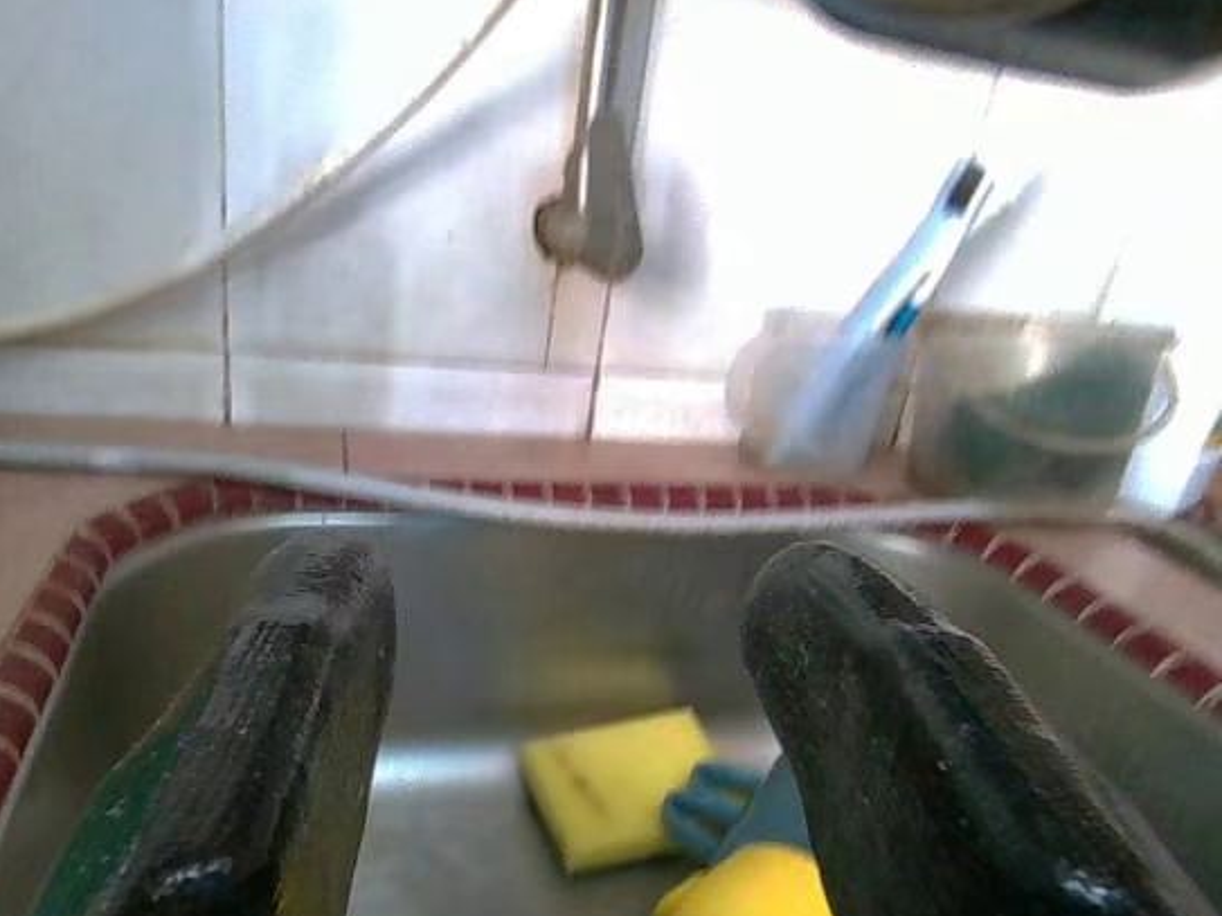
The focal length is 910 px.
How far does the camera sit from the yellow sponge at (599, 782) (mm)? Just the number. 439
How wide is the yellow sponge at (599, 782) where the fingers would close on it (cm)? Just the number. 7.4
